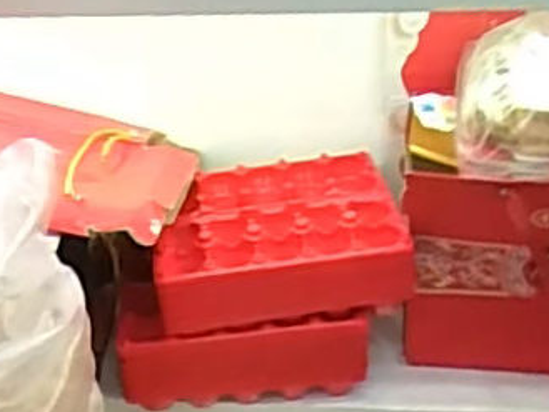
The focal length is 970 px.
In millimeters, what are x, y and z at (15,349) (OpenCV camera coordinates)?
(-158, 88, 587)

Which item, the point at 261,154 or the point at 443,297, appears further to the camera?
the point at 261,154

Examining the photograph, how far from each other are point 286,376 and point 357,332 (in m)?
0.09

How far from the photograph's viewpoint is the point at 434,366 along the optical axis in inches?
39.37

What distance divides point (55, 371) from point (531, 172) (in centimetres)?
45.2

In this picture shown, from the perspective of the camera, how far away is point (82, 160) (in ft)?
2.98

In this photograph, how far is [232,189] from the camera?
1.04m

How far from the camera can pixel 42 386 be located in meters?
0.61

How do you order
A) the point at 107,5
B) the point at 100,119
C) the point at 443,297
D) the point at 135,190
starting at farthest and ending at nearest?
the point at 100,119 → the point at 443,297 → the point at 135,190 → the point at 107,5

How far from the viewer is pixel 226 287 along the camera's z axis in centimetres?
88.4

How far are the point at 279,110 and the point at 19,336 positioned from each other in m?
0.50

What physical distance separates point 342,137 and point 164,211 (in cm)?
32.1

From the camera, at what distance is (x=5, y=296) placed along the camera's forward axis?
0.63 meters

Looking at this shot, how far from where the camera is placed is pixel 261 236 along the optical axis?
903 mm

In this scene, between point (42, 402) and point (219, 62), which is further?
point (219, 62)

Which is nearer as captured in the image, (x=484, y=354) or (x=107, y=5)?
(x=107, y=5)

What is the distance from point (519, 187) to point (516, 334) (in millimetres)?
193

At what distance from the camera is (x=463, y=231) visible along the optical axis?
0.89 m

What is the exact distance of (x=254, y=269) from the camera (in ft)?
2.89

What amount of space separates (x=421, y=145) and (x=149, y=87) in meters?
0.28

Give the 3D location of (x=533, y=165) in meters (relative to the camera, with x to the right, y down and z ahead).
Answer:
(0.225, -0.034, 0.847)

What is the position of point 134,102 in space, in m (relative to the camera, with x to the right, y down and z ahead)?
(-0.146, -0.108, 1.019)

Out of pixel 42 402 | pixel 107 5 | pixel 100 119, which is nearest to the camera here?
pixel 42 402
